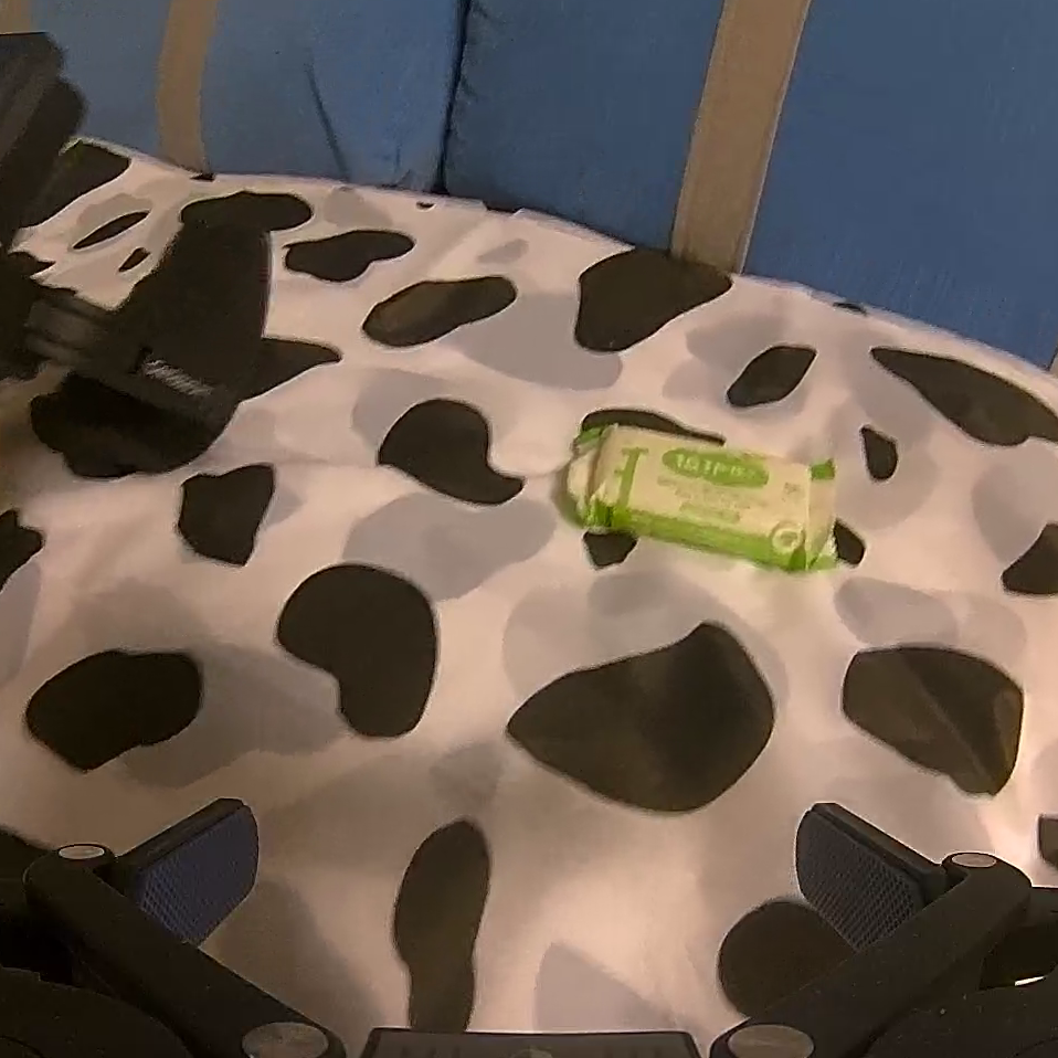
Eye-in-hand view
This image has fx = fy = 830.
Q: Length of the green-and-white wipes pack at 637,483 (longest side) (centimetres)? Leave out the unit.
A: 10.8
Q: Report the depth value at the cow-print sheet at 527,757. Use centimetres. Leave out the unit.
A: 24.5
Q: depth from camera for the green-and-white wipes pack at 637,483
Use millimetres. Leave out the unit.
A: 311
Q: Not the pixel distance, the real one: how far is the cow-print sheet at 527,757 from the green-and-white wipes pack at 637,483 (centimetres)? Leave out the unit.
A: 12.1
